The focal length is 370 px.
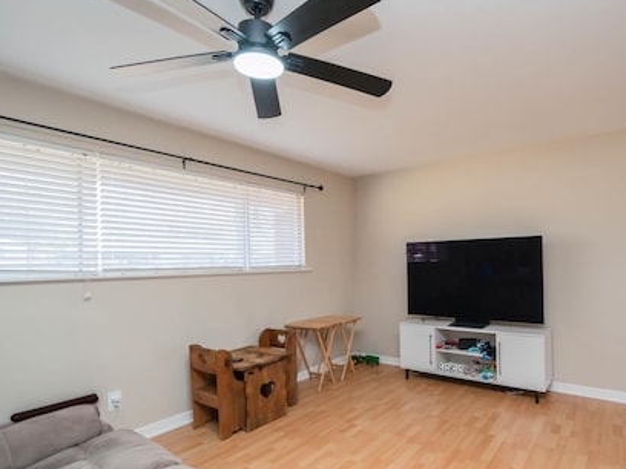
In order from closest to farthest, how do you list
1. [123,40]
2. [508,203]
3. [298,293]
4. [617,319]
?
[123,40], [617,319], [508,203], [298,293]

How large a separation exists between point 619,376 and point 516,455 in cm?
149

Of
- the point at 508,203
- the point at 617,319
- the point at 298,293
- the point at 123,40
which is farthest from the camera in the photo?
the point at 298,293

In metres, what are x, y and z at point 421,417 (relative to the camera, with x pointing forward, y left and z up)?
(2.81, -0.89, -1.49)

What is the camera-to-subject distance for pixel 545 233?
10.6 feet

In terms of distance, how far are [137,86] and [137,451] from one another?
209cm

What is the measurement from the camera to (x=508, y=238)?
3281 mm

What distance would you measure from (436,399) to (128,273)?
2726mm

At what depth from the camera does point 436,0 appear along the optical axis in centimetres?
160

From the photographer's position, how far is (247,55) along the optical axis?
1598 millimetres

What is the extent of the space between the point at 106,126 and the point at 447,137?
103 inches

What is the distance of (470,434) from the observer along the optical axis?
2459 mm

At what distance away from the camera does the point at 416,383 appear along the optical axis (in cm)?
362

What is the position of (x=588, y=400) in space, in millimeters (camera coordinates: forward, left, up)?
(2812, -2438, -1473)

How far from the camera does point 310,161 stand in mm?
4191

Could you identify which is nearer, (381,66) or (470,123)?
(381,66)

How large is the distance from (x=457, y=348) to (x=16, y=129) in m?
3.76

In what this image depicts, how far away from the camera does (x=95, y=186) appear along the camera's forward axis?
2899 mm

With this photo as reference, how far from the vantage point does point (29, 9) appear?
77.5 inches

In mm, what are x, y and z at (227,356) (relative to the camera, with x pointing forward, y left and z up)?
(2823, 582, -903)

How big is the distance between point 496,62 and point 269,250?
2661mm

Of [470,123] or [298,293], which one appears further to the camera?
[298,293]
